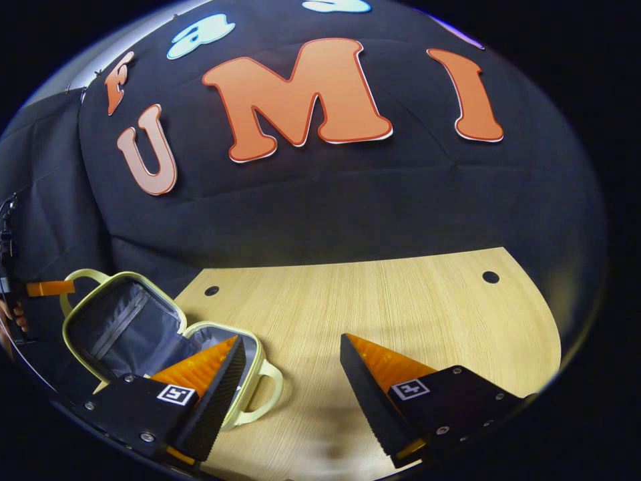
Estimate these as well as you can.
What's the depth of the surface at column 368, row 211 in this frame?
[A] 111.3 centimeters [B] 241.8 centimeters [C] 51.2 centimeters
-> [C]
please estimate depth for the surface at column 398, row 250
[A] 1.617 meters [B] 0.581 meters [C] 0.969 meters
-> [B]
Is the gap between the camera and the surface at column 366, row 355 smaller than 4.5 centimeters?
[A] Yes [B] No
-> [B]
